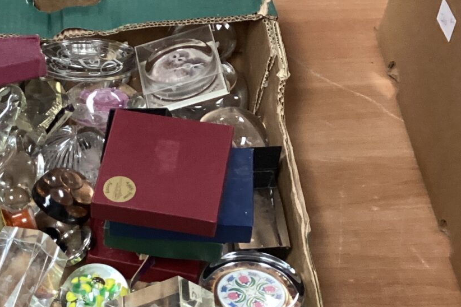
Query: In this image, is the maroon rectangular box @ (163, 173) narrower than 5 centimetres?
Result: Nope
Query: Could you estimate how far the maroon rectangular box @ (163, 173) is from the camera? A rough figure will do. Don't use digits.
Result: One hundred four centimetres
